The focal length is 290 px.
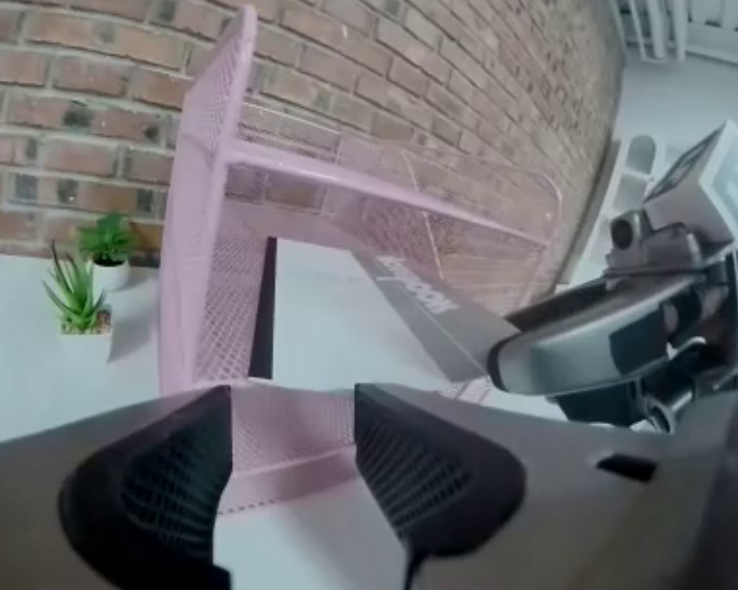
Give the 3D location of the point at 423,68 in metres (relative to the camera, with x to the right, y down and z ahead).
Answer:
(0.144, -0.474, 0.529)

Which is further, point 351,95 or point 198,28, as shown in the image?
point 351,95

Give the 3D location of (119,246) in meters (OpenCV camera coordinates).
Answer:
(-0.320, -0.054, 0.285)

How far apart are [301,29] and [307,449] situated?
549mm

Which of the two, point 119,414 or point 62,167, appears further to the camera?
point 62,167

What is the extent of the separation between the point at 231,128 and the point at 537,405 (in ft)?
1.974

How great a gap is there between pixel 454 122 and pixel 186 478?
817mm

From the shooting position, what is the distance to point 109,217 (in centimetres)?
28.5

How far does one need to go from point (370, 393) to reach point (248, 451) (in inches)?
4.07

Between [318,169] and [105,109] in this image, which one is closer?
[318,169]

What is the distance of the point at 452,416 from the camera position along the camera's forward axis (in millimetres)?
69

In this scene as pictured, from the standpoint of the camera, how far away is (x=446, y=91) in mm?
604

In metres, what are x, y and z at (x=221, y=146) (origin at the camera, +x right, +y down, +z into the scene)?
(-0.035, -0.036, 0.059)

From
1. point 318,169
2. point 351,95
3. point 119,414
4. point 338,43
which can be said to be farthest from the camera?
point 351,95

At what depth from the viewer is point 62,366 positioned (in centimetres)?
18.5

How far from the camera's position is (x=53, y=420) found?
147 mm

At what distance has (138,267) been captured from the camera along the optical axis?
363 millimetres

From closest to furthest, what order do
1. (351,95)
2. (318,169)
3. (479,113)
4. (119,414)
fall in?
(119,414)
(318,169)
(351,95)
(479,113)

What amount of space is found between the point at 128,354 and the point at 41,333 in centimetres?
10.7

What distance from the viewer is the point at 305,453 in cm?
16.9

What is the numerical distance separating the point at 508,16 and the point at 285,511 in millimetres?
1134

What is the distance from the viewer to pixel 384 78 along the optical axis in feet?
1.596

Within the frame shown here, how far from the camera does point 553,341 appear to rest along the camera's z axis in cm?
12.1
